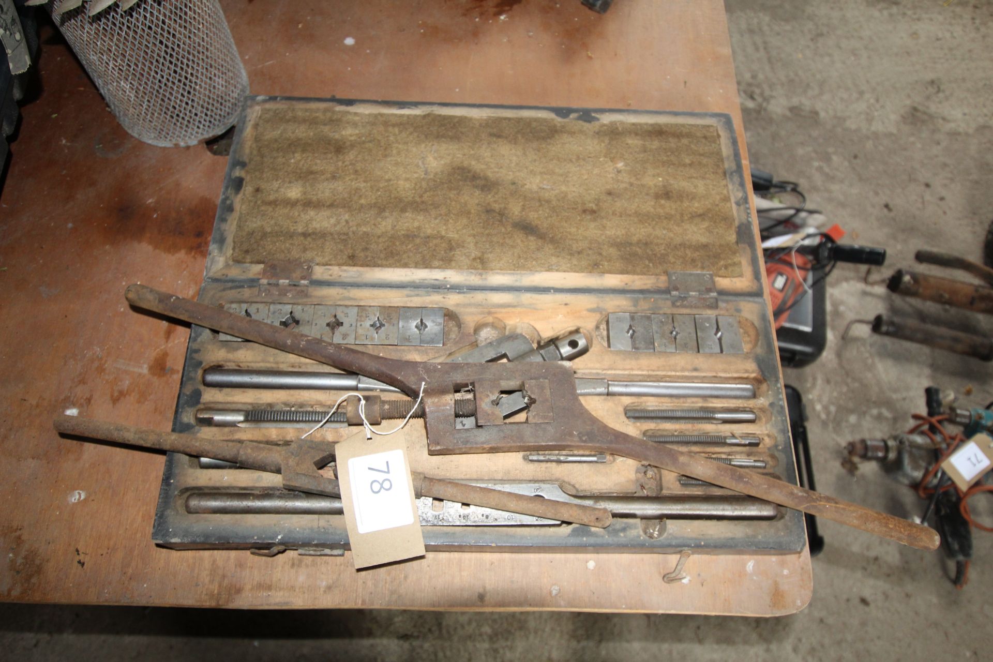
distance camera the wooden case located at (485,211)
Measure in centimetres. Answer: 77.2 cm
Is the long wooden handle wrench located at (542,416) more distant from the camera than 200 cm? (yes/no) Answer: no
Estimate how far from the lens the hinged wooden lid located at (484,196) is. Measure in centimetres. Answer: 77.9 cm
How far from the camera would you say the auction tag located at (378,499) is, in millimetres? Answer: 606 mm
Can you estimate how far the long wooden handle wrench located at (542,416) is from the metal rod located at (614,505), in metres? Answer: 0.102 m
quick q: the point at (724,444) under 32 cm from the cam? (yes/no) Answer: no
